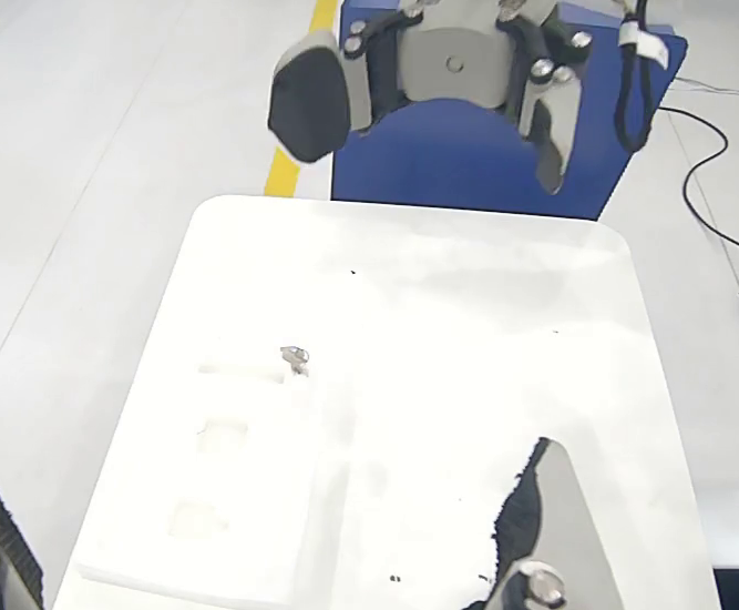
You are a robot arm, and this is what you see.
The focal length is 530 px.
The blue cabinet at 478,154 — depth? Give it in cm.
83.3 cm
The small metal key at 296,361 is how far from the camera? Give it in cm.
57.7 cm
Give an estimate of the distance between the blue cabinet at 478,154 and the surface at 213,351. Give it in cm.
47.8 cm
